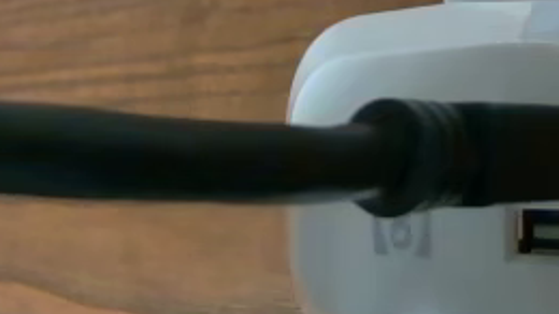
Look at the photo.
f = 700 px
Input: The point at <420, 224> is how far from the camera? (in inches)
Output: 3.4 inches
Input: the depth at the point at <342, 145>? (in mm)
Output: 44 millimetres
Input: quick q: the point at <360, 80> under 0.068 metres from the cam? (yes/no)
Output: No
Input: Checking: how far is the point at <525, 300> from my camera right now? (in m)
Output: 0.080 metres
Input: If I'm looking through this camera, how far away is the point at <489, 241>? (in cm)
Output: 8.2 centimetres
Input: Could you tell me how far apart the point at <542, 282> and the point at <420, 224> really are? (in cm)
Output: 1.7 centimetres
